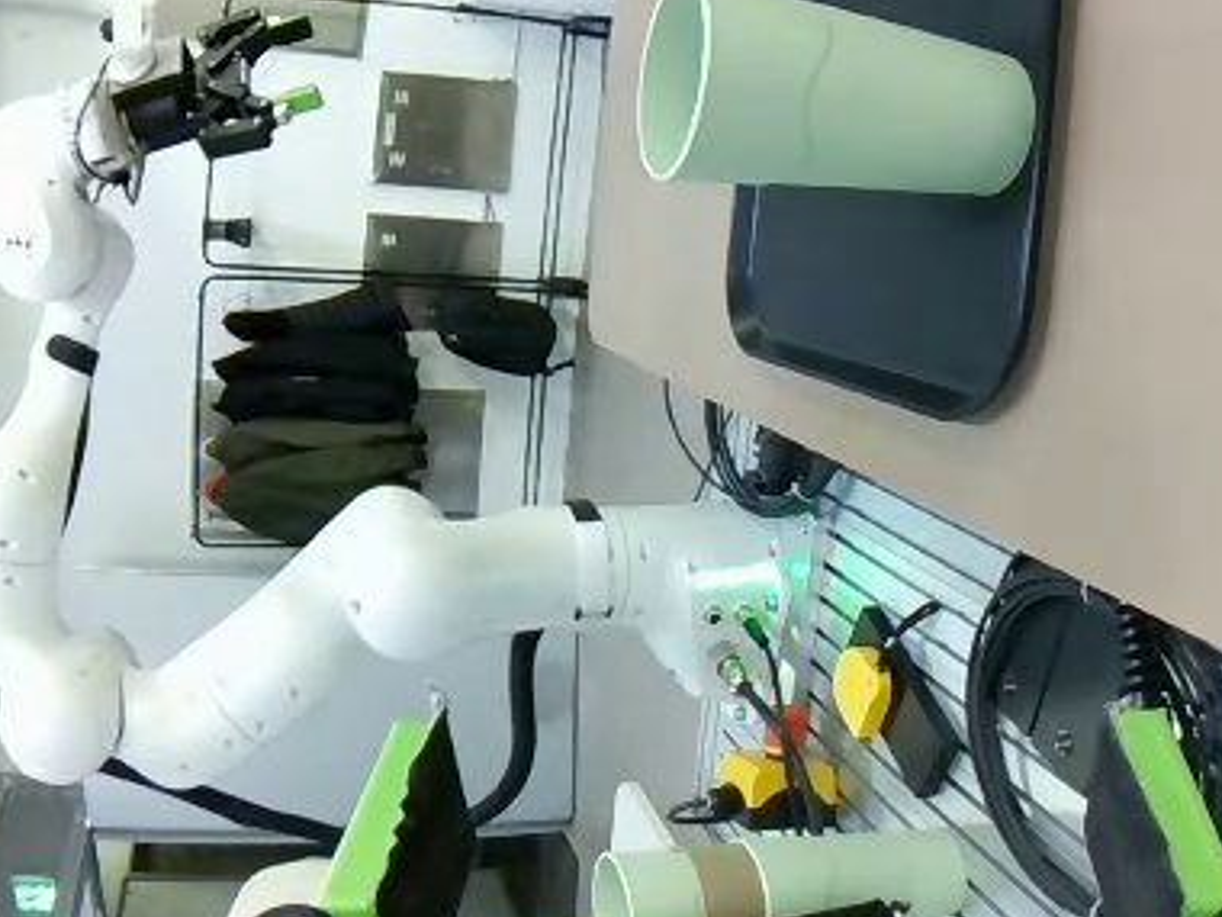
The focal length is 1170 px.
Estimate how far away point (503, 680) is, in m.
4.48
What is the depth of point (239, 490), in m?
3.93
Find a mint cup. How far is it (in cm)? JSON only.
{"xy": [766, 85], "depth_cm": 43.4}
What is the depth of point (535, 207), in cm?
439.9
